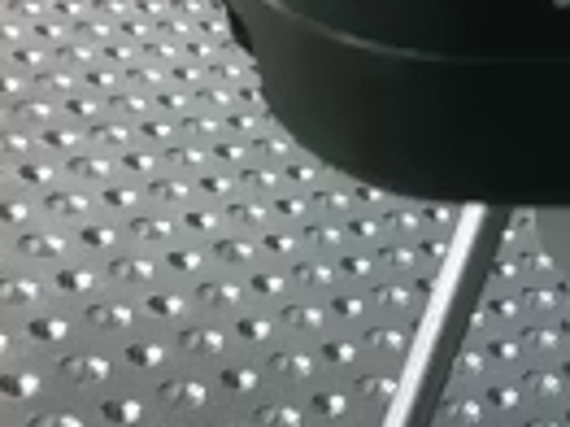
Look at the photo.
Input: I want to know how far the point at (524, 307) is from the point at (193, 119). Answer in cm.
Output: roughly 11.1 centimetres
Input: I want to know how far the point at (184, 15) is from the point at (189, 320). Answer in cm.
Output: roughly 17.0 centimetres
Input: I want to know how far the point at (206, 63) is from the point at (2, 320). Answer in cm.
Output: roughly 15.4 centimetres
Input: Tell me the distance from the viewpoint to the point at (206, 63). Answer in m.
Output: roughly 0.424 metres
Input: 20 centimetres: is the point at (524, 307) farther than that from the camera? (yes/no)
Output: yes
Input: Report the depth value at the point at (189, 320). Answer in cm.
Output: roughly 30.5 centimetres
